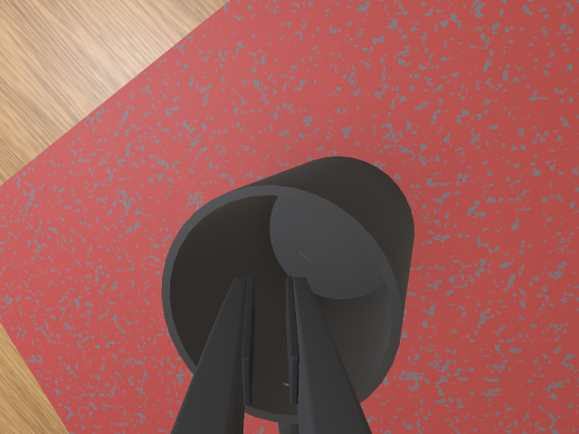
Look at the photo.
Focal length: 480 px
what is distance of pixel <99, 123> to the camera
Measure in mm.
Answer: 276 mm
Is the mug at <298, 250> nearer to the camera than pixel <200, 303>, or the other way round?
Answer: Pixel <200, 303>
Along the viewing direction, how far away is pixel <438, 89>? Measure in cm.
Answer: 22 cm
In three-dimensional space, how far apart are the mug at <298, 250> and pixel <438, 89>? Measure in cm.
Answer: 10 cm
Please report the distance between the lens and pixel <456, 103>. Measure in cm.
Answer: 22 cm
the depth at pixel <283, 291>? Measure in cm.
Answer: 24 cm
